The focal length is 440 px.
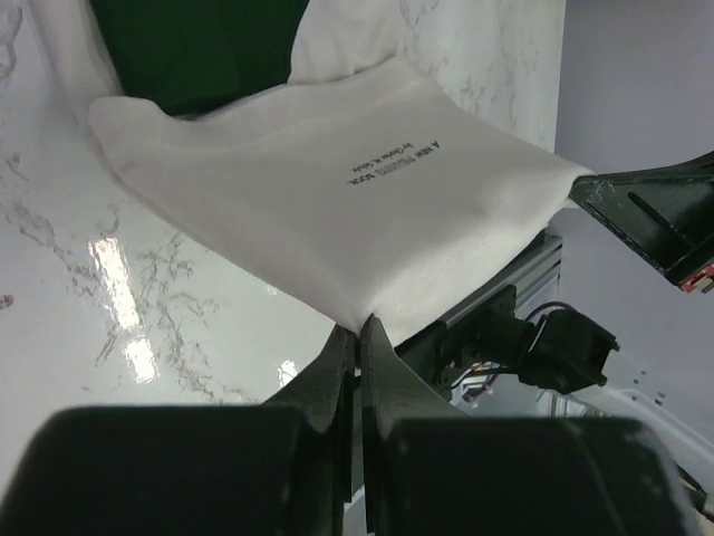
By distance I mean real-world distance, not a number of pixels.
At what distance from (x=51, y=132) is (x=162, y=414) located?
0.222 meters

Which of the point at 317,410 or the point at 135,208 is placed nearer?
the point at 317,410

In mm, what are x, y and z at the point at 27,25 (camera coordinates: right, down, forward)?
(-144, -104, 185)

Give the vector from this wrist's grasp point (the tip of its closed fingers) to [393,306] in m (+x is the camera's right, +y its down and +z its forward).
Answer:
(0.012, -0.006, 0.005)

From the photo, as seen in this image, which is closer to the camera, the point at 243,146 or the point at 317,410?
the point at 317,410

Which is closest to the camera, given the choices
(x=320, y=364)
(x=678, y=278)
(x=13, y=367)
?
(x=320, y=364)

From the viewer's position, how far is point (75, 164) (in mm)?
208

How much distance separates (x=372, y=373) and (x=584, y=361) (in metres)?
0.441

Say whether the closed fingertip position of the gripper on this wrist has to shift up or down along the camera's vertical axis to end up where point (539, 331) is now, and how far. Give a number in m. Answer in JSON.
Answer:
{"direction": "down", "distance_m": 0.054}

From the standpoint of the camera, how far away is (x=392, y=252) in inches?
6.71

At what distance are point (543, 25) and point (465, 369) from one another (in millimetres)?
450

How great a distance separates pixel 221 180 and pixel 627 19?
2.182 feet

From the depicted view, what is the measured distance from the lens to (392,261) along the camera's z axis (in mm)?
165

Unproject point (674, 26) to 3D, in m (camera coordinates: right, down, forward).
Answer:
(0.414, -0.324, 0.577)

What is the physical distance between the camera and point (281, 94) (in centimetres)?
26.0

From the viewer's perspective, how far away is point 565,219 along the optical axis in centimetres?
76.0

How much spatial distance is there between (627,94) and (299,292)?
686 millimetres

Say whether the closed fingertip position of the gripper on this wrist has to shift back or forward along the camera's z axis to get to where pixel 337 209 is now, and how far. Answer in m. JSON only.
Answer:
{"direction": "forward", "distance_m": 0.046}

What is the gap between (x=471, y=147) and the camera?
26.2cm

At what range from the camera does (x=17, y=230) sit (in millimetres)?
196

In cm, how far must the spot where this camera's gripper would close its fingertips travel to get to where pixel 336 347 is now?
4.0

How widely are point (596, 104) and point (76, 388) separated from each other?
0.742 metres

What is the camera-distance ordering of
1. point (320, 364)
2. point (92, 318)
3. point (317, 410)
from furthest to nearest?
point (92, 318)
point (320, 364)
point (317, 410)

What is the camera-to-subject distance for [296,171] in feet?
0.732

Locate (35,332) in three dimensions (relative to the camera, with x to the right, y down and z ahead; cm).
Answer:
(-15.9, 3.0, 20.9)

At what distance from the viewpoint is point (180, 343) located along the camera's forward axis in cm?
26.7

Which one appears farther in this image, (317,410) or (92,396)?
(92,396)
